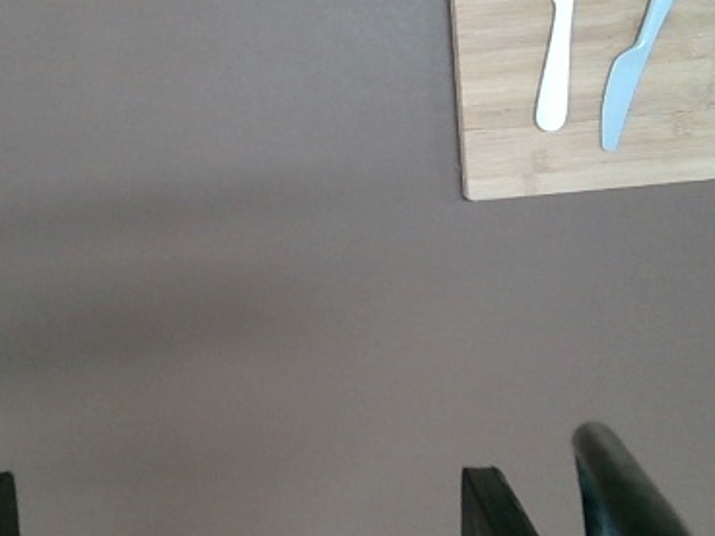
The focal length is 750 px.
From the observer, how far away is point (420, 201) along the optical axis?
60.0 cm

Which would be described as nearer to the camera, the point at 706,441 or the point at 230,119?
the point at 230,119

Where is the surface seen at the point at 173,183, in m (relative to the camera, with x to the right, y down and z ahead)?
(-0.146, -0.067, 0.583)

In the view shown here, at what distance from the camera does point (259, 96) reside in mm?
572

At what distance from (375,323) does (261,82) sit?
0.213 meters

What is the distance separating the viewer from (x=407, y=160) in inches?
23.30

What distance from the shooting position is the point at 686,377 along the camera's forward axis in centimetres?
64.7

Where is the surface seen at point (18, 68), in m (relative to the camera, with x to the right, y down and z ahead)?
(-0.264, -0.155, 0.554)

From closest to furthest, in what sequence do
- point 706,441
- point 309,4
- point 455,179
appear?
1. point 309,4
2. point 455,179
3. point 706,441

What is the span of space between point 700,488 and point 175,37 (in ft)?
1.863

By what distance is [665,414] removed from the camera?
653 millimetres

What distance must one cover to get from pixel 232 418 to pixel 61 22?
13.64 inches

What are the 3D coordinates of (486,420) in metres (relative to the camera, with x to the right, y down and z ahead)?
(0.105, 0.124, 0.644)

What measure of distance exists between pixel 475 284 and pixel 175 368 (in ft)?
0.829

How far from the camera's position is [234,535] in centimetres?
65.2

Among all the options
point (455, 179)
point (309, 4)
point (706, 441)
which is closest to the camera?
point (309, 4)

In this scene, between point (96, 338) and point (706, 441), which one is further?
point (706, 441)

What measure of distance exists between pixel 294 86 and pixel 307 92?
0.011m

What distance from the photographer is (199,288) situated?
60.2 cm

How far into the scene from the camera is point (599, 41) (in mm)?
570

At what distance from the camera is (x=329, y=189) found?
0.592 meters

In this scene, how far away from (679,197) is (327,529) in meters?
0.396

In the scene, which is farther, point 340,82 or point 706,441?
point 706,441
